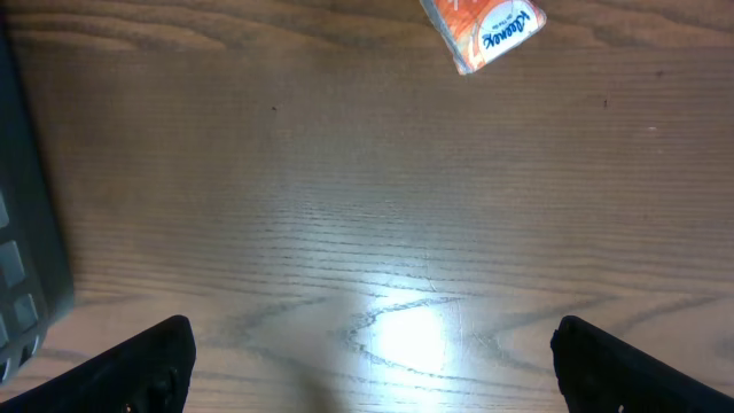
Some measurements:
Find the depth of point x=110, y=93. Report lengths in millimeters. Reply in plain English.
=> Relative to the camera, point x=110, y=93 sits at a depth of 254 millimeters.
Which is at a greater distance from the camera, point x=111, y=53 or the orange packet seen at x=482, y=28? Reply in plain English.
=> Given point x=111, y=53 and the orange packet seen at x=482, y=28, the farther one from the lens is point x=111, y=53.
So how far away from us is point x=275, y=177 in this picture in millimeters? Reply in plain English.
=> The camera is separated from point x=275, y=177 by 267 millimeters.
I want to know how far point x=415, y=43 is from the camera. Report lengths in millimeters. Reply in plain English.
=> From the lens, point x=415, y=43 is about 243 millimeters away.
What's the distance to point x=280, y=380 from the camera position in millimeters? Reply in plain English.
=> The depth of point x=280, y=380 is 310 millimeters.
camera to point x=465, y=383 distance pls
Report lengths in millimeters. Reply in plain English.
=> Point x=465, y=383 lies at roughly 307 millimeters from the camera.
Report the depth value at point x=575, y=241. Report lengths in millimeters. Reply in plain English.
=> Looking through the camera, point x=575, y=241 is about 275 millimeters away.
